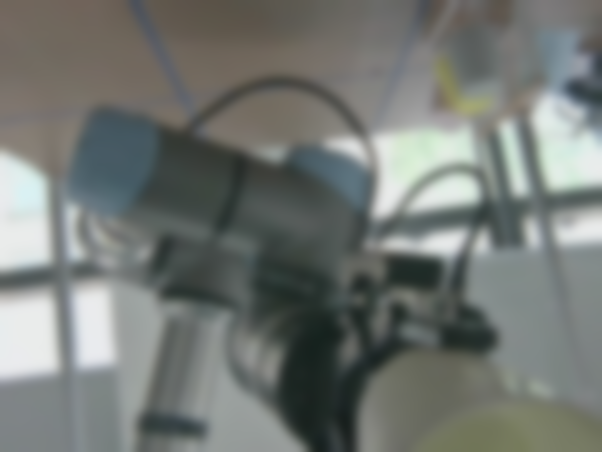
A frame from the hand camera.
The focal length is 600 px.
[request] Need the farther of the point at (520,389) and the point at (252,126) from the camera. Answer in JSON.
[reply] {"value": "point at (252,126)"}
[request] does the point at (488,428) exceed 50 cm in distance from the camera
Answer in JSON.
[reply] {"value": false}
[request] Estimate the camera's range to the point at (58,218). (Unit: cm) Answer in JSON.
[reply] {"value_cm": 142.8}
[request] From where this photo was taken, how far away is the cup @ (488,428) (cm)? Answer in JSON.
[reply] {"value_cm": 22.3}
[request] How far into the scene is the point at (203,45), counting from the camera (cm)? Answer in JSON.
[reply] {"value_cm": 88.8}
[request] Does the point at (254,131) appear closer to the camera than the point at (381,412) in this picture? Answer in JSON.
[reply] {"value": false}
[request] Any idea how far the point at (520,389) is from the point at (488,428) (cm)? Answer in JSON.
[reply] {"value_cm": 3.1}
